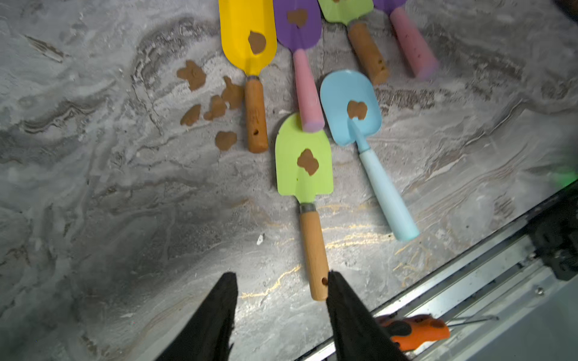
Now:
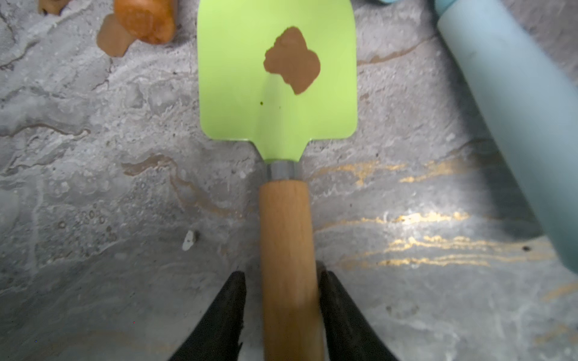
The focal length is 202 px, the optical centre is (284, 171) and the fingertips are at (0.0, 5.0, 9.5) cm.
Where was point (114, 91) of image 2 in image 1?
[221, 166]
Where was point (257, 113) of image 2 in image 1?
[296, 183]
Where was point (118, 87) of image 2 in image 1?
[224, 165]
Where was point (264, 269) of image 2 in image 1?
[303, 251]
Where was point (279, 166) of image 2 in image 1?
[307, 205]
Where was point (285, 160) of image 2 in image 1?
[309, 203]
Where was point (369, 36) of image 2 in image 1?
[336, 155]
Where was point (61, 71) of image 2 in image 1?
[190, 154]
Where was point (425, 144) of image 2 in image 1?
[356, 197]
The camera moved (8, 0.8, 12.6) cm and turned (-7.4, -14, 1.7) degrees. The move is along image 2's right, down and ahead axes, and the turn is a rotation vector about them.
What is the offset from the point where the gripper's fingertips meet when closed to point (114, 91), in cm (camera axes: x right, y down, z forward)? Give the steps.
Match in image 1: (221, 166)
Lens distortion: small
Without the rotation = (221, 166) rotated by (7.4, 14, -1.7) degrees = (271, 141)
Disparity in x = 271 − 114 = 157 px
Pixels from centre = 271 − 284 = -13 px
Depth = (focal length × move right − pixels from centre × move ahead) ÷ disparity = (202 × 8 − (-13) × 12.6) ÷ 157 = (1616 − (-163.8)) ÷ 157 = 1779.8 ÷ 157 = 11.3 cm
Right of the camera ≈ -9.6 cm
Down from the camera ≈ -4.2 cm
Offset = (right, down, depth) − fingertips = (-9.6, -4.2, 11.3) − (0.0, 5.0, 9.5) = (-9.6, -9.2, 1.8) cm
Between the fingers? no
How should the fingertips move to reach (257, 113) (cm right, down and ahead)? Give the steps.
Match in image 1: (296, 183)
Lens distortion: small
Without the rotation = (296, 183) rotated by (7.4, 14, -1.7) degrees = (347, 156)
Disparity in x = 347 − 257 = 90 px
Pixels from centre = 347 − 284 = 63 px
Depth = (focal length × move right − pixels from centre × move ahead) ÷ disparity = (202 × 8 − 63 × 12.6) ÷ 90 = (1616 − 793.8) ÷ 90 = 822.2 ÷ 90 = 9.1 cm
Right of the camera ≈ -1.2 cm
Down from the camera ≈ -2.4 cm
Offset = (right, down, depth) − fingertips = (-1.2, -2.4, 9.1) − (0.0, 5.0, 9.5) = (-1.2, -7.4, -0.4) cm
Between the fingers? no
